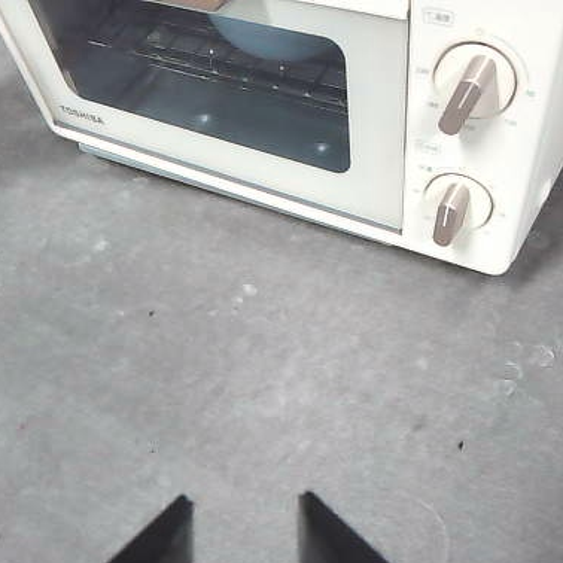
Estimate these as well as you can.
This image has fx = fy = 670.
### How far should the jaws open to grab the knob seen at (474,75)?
3.3 centimeters.

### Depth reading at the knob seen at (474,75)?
28.1 centimeters.

